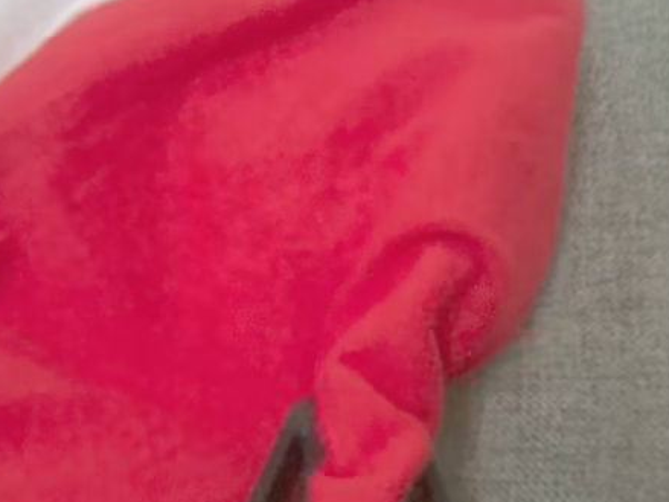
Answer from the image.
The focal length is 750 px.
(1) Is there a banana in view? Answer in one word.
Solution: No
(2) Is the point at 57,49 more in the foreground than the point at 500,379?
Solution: No
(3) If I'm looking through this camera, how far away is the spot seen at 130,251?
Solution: 11.5 centimetres
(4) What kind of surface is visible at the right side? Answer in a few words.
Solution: A grey woven-textured surface
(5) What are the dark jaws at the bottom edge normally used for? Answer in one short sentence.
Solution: They are used for gripping and holding objects.
